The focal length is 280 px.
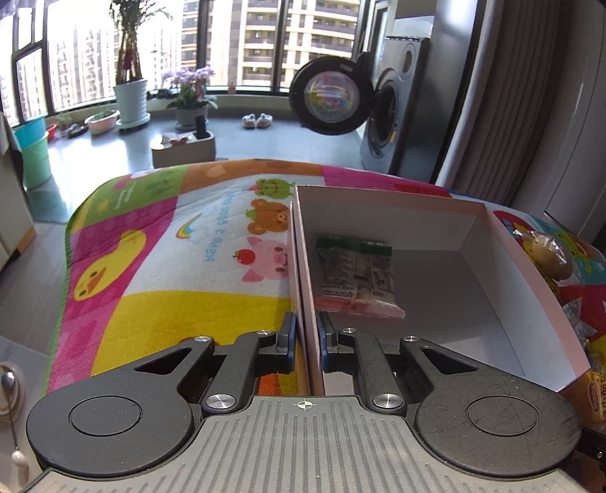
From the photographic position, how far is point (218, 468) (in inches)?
1.64

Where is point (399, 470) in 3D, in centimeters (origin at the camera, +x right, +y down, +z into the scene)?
(1.8, 4.2, 4.1)

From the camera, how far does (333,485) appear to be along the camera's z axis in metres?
0.04

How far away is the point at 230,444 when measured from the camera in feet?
0.16

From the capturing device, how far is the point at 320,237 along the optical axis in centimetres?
26.0

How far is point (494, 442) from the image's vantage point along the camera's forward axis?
41 millimetres

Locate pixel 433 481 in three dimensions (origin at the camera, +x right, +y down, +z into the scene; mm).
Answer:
(24, 42, 36)

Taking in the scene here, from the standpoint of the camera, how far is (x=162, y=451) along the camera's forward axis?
4.3 centimetres

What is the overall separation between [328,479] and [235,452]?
0.066 ft

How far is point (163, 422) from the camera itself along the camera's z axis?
2.04 inches

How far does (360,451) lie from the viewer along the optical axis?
47 millimetres

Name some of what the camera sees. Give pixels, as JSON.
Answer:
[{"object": "box wall", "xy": [303, 265]}]
